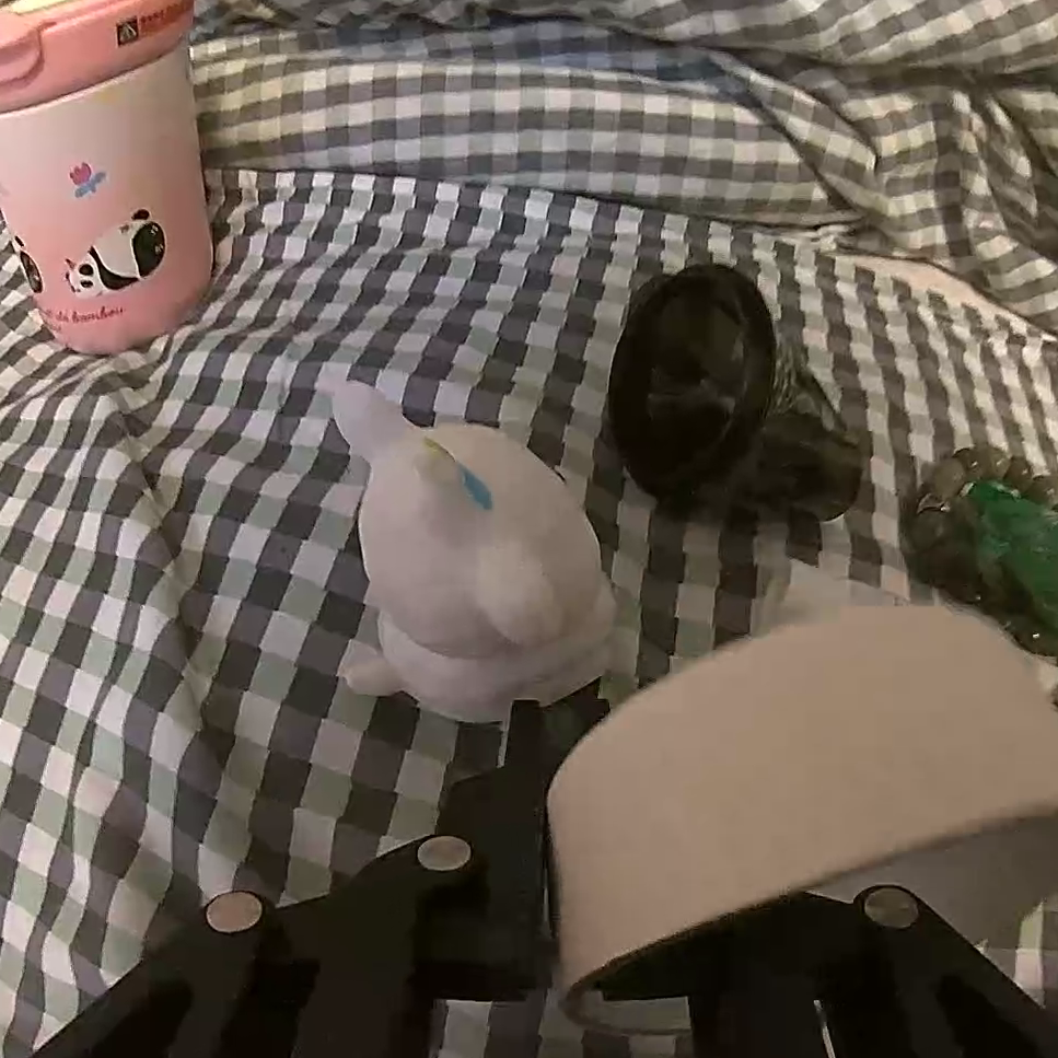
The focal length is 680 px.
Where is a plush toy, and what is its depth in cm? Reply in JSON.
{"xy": [491, 567], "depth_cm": 9.7}
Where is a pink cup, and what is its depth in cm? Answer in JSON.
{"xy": [83, 163], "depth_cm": 14.5}
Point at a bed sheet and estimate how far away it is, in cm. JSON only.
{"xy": [28, 676], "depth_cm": 12.8}
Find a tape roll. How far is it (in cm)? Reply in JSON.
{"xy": [809, 763], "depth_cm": 6.9}
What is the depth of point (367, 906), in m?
0.070
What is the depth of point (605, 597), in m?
0.119
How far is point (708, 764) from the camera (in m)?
0.075
